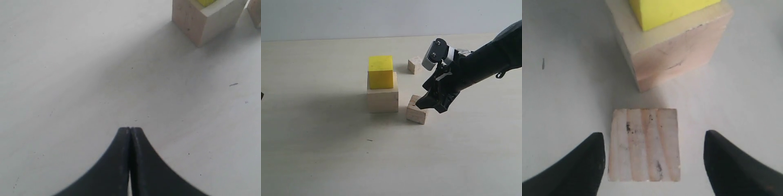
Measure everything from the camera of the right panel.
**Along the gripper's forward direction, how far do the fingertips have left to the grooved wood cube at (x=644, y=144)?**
0.8 in

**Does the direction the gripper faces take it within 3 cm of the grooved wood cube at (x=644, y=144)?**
yes

